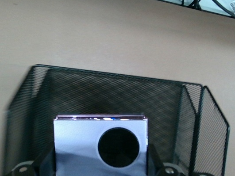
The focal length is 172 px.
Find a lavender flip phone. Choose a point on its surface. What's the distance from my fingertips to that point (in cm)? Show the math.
Where the fingertips would meet: pixel (103, 149), depth: about 16.4 cm
Lavender flip phone: pixel (101, 154), depth: about 13.6 cm
Forward = object depth - fingertip depth = 13.6 - 16.4 = -2.8 cm
Right of the fingertips: about 0.0 cm
Down from the fingertips: about -0.6 cm
Distance = sqrt(forward^2 + right^2 + down^2) = sqrt((-2.8)^2 + 0.0^2 + (-0.6)^2) = 2.9 cm
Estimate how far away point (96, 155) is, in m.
0.14
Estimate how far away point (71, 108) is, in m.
0.30
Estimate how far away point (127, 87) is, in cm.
31.0
